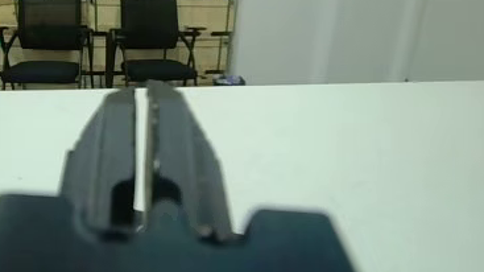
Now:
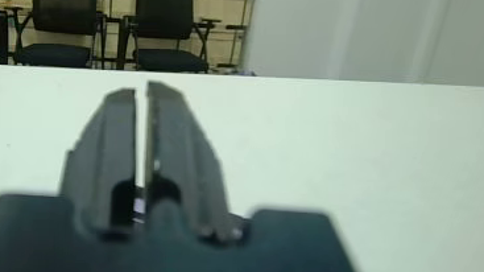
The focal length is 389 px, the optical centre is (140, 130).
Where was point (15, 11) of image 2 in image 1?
[0, 30]
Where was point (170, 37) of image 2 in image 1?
[157, 47]
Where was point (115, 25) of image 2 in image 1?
[102, 39]
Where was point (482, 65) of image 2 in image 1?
[463, 56]
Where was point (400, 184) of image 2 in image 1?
[416, 190]
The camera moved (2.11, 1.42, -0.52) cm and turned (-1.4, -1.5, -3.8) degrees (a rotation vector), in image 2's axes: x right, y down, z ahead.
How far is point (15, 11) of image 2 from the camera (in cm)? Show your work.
Match in image 1: (0, 30)
Lens distortion: small
With the camera's turn undone = (0, 30) rotated by (1.4, 1.5, 3.8) degrees = (18, 12)
Parallax in x = 18 − 15 = 3 px, too small to triangulate
Estimated depth ≈ 251.5 cm
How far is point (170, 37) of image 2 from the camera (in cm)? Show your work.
Match in image 1: (157, 47)
Lens distortion: small
With the camera's turn undone = (157, 47) rotated by (1.4, 1.5, 3.8) degrees = (173, 39)
Parallax in x = 173 − 170 = 3 px, too small to triangulate
Estimated depth ≈ 258.8 cm
